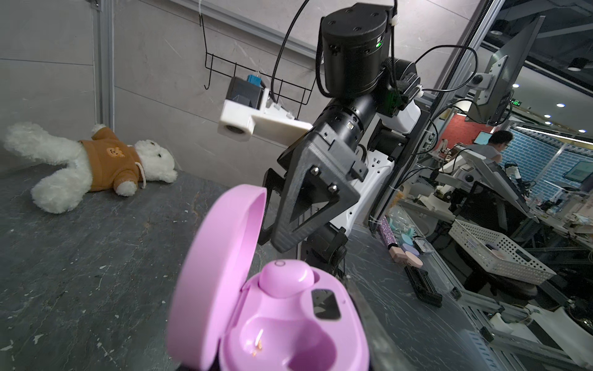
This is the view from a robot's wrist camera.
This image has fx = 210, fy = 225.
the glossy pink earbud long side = 0.8 inches
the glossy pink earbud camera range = 3.0 inches
